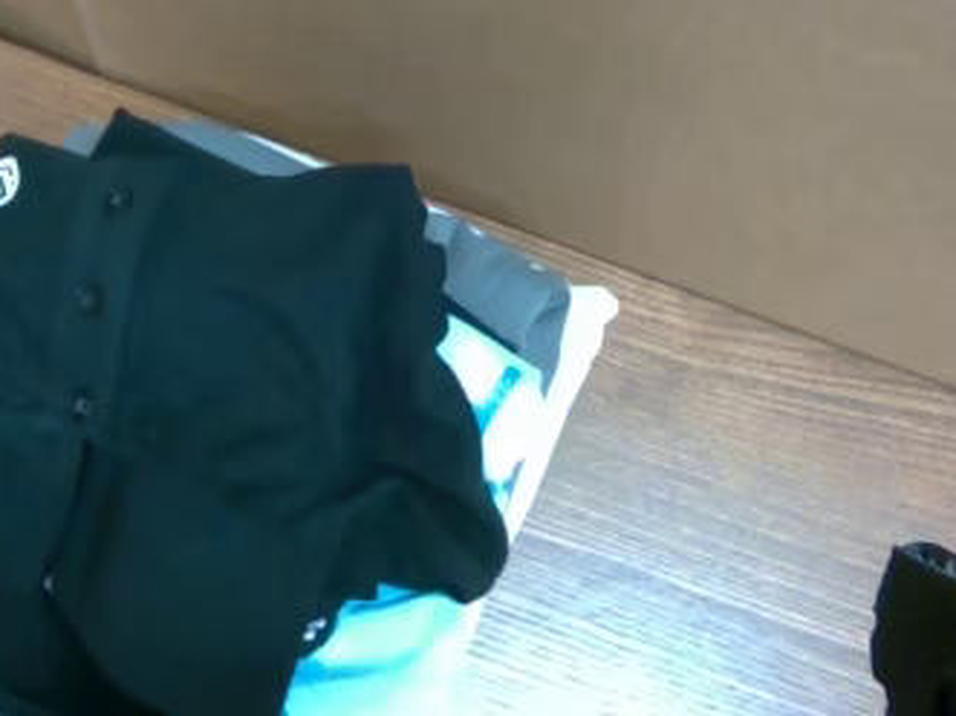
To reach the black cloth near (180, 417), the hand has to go left.
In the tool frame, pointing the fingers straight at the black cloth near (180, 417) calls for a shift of 0.091 m to the left and 0.129 m down.
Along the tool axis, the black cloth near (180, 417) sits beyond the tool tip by 0.201 m.
